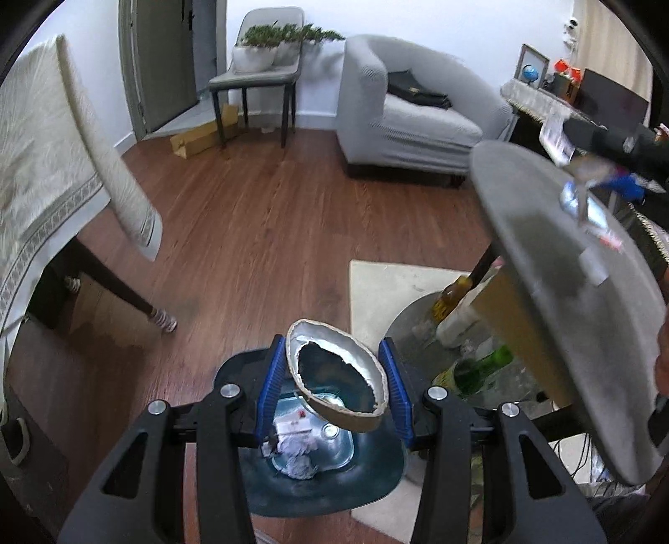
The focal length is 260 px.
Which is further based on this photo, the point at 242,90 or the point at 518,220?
the point at 242,90

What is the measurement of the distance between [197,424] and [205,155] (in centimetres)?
147.0

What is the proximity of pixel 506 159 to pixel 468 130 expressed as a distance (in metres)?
0.87

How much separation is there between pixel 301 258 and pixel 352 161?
0.50 m

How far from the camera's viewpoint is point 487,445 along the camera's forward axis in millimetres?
57

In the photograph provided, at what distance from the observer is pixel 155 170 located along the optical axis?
3.571 feet

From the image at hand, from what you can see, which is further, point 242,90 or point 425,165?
point 242,90

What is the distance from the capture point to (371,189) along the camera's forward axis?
1052 millimetres

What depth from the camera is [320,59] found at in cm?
107.3

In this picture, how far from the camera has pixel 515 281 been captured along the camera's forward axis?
4.70 inches

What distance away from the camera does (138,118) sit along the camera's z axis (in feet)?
4.19

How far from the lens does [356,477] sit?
0.40 metres

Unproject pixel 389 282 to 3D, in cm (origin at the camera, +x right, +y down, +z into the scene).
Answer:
(17.0, 1.5, 76.0)

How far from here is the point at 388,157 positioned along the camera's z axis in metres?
0.95

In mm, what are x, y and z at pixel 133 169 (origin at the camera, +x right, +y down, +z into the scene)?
(-1214, -658, 1112)

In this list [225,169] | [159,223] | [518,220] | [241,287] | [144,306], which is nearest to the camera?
[518,220]

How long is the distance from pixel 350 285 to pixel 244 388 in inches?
26.25

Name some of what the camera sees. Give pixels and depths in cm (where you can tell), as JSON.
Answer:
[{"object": "cloth-covered table", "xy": [50, 168]}, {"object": "dark teal trash bin", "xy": [322, 481], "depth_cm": 39.5}, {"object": "cardboard box", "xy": [201, 134], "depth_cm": 119.0}]
